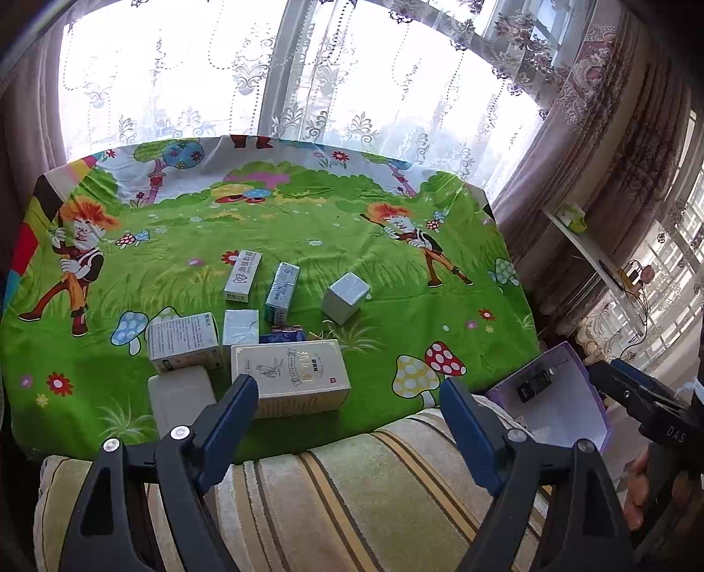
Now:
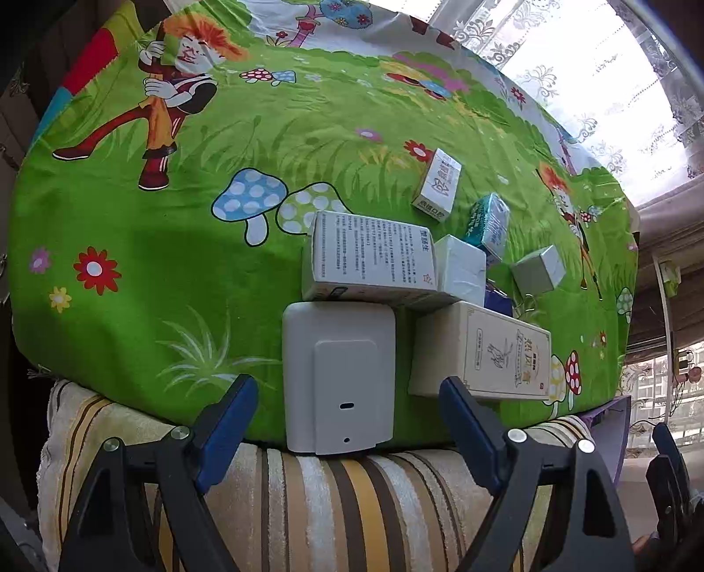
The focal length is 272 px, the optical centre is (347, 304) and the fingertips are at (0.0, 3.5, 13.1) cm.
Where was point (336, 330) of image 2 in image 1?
[172, 385]
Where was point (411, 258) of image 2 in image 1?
[199, 333]
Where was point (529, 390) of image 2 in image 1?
[315, 385]
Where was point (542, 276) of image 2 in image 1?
[339, 303]
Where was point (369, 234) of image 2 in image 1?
[174, 328]
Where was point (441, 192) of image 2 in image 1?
[240, 282]
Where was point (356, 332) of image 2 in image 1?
[184, 384]
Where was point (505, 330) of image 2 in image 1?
[274, 352]
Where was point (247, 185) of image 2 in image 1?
[127, 322]
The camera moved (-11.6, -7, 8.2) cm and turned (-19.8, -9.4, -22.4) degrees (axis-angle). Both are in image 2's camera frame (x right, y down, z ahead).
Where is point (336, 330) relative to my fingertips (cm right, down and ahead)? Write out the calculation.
Match in image 1: (172, 385)
Lens distortion: too large to triangulate
Estimated depth ~ 13.8 cm
Right of the camera = (x - centre x) * depth / focal length = (336 - 347) * 13.8 / 272 = -0.6 cm
Down from the camera = (y - centre y) * depth / focal length = (330 - 304) * 13.8 / 272 = 1.3 cm
From the fingertips = (right, down, depth) - fingertips = (-0.6, 1.3, 13.8) - (0.0, 3.5, 13.1) = (-0.6, -2.2, 0.7) cm
Is that point where the fingertips would close? no
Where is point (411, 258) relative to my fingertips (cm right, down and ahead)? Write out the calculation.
Match in image 1: (199, 333)
Lens distortion: too large to triangulate
Estimated depth ~ 14.0 cm
Right of the camera = (x - centre x) * depth / focal length = (411 - 347) * 14.0 / 272 = 3.3 cm
Down from the camera = (y - centre y) * depth / focal length = (258 - 304) * 14.0 / 272 = -2.4 cm
From the fingertips = (right, down, depth) - fingertips = (3.3, -2.4, 14.0) - (0.0, 3.5, 13.1) = (3.3, -5.9, 0.9) cm
Is that point where the fingertips would close? no
